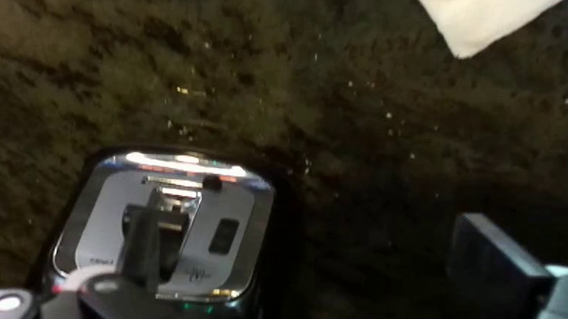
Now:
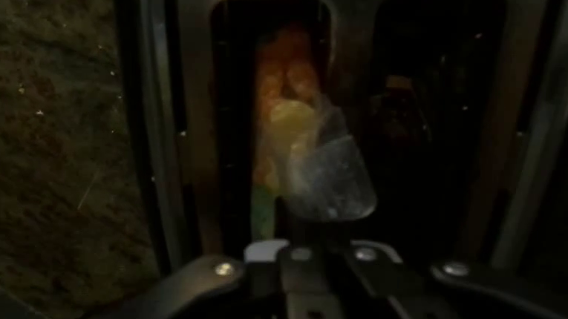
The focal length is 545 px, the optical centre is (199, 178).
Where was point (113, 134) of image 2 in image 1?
hidden
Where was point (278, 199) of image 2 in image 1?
moved
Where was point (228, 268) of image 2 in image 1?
on the gripper
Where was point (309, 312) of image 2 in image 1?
on the gripper
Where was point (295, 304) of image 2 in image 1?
on the gripper
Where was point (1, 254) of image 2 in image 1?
out of view
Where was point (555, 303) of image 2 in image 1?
on the gripper
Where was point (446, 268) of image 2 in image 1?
on the gripper
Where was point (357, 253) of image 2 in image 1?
on the gripper
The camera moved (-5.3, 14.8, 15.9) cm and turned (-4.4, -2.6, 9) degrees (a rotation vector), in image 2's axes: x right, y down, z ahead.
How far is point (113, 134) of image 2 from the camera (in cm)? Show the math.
Same point in image 1: hidden, so can't triangulate
Depth by eye ≈ 40.8 cm
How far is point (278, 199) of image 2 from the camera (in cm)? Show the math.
Same point in image 1: it moved, so can't triangulate
Depth by eye ≈ 16.2 cm
